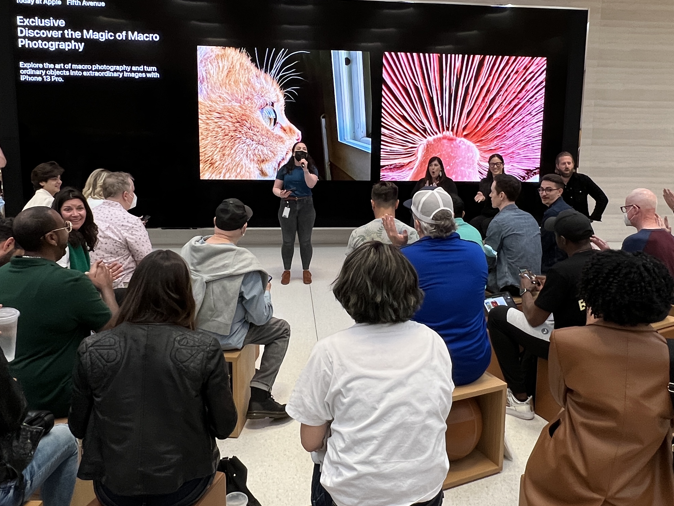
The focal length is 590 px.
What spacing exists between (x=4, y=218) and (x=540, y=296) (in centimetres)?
267

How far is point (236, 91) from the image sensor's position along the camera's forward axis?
20.3 ft

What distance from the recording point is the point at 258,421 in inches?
129

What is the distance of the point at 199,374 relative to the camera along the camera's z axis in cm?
181

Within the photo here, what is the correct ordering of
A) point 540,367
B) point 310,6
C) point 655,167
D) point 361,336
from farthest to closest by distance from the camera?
point 655,167
point 310,6
point 540,367
point 361,336

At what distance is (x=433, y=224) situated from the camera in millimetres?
2684

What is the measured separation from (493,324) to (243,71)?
13.2 ft

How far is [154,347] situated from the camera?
1790mm

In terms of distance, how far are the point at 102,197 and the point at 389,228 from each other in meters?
1.91

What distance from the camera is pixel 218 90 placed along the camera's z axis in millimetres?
6182

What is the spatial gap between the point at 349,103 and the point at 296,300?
2405 mm

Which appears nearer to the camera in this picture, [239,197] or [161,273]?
[161,273]

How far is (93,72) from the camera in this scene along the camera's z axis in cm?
595

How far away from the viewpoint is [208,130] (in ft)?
20.6

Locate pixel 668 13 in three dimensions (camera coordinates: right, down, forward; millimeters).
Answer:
(3974, -2886, 6778)

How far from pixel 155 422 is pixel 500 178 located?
310 cm

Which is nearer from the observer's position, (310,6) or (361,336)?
(361,336)

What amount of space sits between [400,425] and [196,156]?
5201 millimetres

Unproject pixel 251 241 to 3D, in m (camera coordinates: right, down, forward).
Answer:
(-0.99, -0.15, 6.84)

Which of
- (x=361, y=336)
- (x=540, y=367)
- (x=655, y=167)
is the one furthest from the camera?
(x=655, y=167)

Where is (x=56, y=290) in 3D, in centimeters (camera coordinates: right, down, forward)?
(-105, 13, 222)

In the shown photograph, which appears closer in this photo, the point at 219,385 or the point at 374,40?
the point at 219,385

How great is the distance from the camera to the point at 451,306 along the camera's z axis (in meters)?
2.62
